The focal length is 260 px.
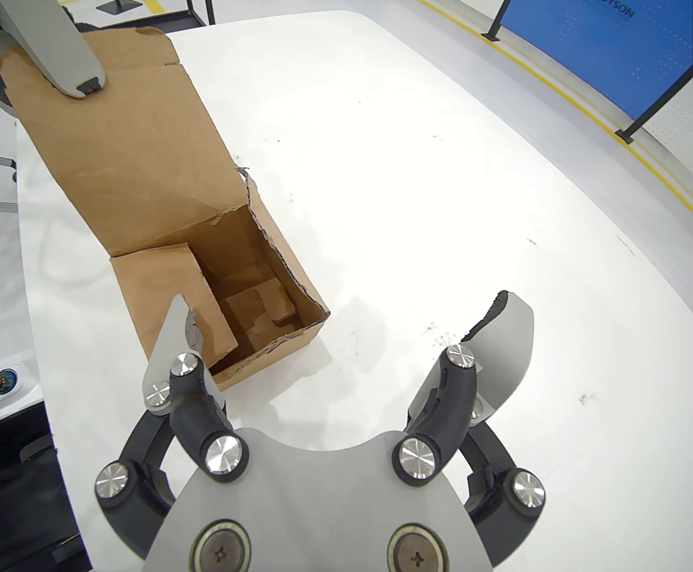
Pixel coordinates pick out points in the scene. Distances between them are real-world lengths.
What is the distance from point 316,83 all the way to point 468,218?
0.924 feet

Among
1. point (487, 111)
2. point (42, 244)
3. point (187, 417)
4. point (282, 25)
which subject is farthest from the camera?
point (282, 25)

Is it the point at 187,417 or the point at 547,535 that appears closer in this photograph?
the point at 187,417

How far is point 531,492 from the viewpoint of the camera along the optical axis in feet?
0.20

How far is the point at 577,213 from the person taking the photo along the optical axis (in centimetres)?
29.7

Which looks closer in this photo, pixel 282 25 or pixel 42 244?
pixel 42 244

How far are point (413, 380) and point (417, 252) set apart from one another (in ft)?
0.39

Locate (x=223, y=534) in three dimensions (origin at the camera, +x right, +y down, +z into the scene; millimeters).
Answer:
(-19, 47, 48)

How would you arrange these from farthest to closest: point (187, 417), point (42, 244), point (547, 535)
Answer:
point (42, 244)
point (547, 535)
point (187, 417)

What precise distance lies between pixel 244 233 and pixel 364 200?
0.15m

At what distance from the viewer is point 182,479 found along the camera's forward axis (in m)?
0.16

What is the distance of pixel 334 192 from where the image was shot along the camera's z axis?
273 millimetres

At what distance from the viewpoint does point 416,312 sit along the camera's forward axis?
0.737ft

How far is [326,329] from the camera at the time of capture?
212 millimetres

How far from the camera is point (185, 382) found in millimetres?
79

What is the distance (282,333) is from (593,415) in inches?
10.69

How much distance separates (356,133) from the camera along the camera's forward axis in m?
0.32

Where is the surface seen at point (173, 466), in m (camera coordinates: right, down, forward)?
(-0.097, 0.115, 0.165)

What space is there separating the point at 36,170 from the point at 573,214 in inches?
23.95

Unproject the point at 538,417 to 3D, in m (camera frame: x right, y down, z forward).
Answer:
(0.171, 0.106, 0.196)

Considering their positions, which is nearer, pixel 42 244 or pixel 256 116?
pixel 42 244

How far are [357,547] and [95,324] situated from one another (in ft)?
0.78

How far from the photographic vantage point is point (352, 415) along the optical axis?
188mm
